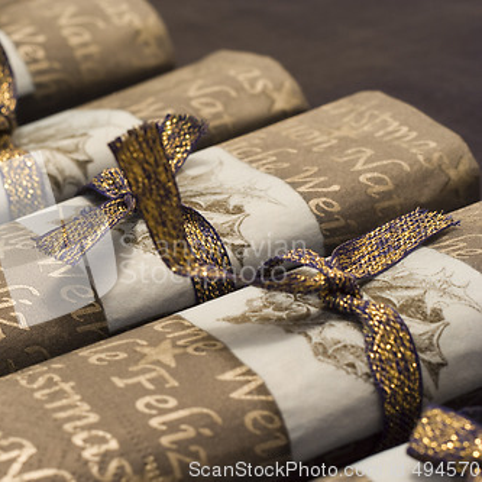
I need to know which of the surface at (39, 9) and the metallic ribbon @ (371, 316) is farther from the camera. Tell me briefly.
That's the surface at (39, 9).

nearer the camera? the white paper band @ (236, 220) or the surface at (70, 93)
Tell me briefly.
The white paper band @ (236, 220) is closer.

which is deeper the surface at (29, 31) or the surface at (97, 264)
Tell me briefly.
The surface at (29, 31), I'd say.

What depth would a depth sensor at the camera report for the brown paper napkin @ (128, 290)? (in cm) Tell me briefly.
About 35.1 centimeters.

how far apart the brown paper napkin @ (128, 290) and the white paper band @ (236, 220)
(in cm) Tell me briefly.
Just about 3.0 centimeters.

